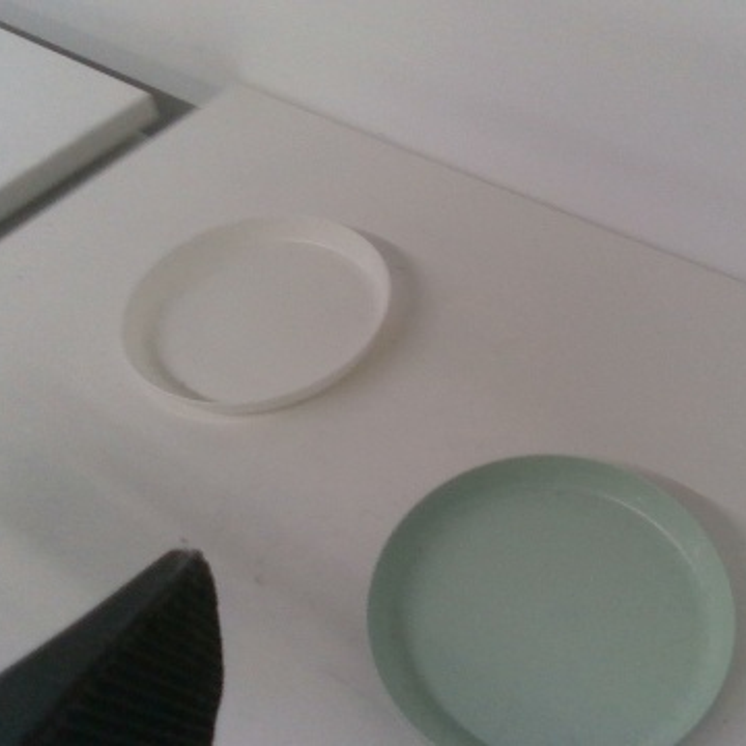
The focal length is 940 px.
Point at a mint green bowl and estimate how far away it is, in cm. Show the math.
Pixel: (552, 620)
Edges: (369, 600), (732, 600)
Apparent size = 732 − 369 = 363 px
Actual size ≈ 18.7 cm
Depth = focal length × actual size / apparent size = 940 × 18.7 / 363 = 48.4 cm
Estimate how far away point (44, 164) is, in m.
0.801
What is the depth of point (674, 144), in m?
0.610
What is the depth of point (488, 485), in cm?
54.1
